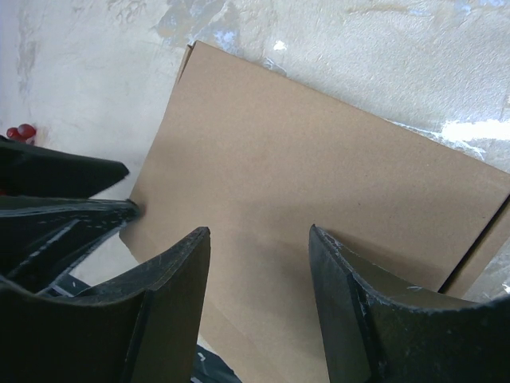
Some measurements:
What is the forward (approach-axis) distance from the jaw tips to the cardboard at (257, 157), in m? 0.044
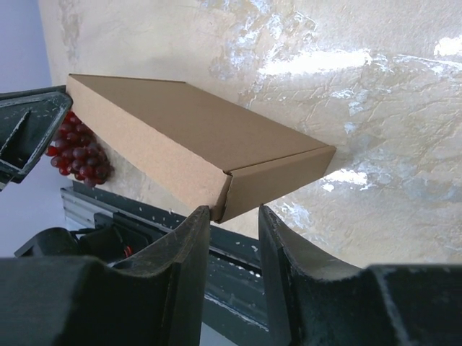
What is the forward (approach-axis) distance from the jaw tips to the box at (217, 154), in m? 0.029
